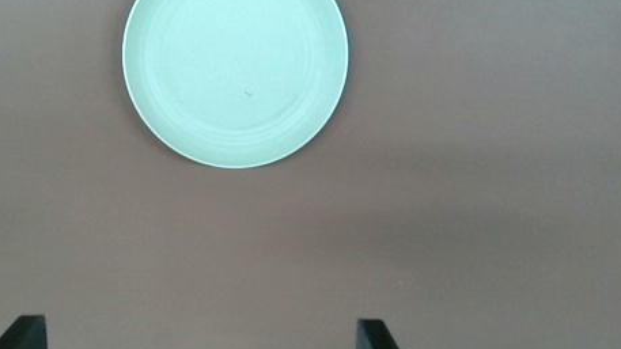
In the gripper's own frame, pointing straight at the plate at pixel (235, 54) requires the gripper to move up.
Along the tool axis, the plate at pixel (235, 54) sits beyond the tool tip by 394 mm.
